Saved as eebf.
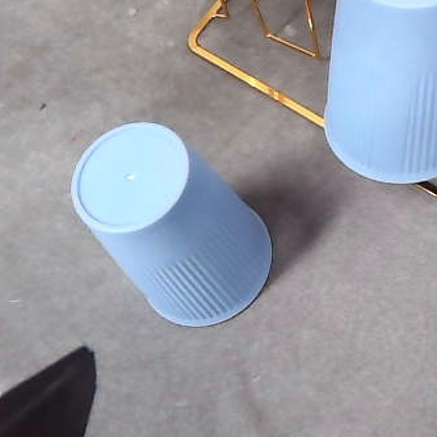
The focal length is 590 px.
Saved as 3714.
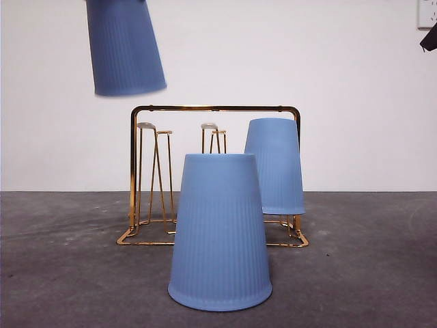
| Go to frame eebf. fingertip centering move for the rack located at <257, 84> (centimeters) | left 0.9 / up 1.4 |
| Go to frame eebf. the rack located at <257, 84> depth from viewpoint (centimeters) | 40.1 |
